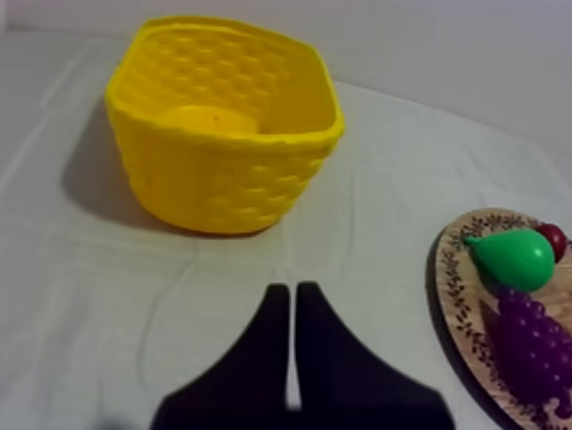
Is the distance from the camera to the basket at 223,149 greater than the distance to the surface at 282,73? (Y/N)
N
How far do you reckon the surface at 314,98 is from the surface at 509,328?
281 millimeters
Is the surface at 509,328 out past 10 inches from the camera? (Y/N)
Y
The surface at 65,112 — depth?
463 millimeters
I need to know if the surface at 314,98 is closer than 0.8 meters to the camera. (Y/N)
Y
